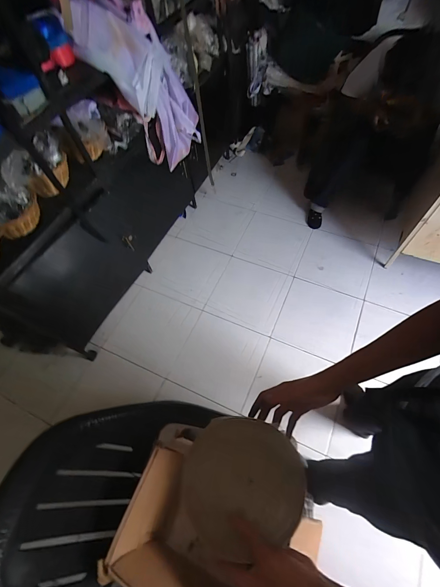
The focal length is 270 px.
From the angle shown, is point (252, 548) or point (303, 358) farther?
point (303, 358)

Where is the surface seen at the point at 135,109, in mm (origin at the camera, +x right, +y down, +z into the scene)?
(-314, -691, 1039)

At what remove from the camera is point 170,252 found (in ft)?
5.340

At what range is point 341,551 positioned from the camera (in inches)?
38.17

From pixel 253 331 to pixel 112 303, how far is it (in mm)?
791

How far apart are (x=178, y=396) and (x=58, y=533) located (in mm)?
681

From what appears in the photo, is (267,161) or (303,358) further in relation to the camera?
(267,161)

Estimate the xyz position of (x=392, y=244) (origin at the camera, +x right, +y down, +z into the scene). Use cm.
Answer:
(102.4, -28.2, 153.8)

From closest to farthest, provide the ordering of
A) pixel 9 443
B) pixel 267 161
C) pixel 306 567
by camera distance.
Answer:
pixel 306 567 < pixel 9 443 < pixel 267 161

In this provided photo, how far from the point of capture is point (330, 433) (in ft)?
3.760

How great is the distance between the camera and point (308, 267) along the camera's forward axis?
155.6cm

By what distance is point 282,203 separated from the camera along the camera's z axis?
69.20 inches

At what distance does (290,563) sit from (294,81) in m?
2.144

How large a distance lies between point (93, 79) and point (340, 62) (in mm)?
1591

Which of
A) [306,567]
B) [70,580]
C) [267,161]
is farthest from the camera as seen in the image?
[267,161]

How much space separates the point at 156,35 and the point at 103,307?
119.1 cm

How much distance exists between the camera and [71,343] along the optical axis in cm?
132.9

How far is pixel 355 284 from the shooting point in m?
1.477

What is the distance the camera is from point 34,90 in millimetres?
769

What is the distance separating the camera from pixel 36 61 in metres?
0.759

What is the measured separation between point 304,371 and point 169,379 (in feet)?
2.178

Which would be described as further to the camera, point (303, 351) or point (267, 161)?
point (267, 161)

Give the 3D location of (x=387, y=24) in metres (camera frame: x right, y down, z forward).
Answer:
(0.968, -1.543, 1.511)
